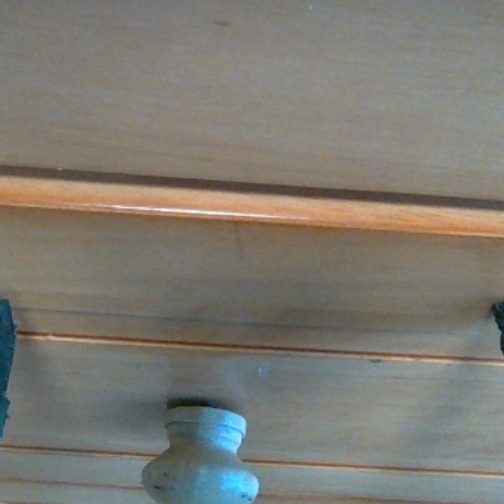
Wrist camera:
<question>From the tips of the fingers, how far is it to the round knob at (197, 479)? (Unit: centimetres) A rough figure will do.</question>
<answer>approximately 5 centimetres</answer>
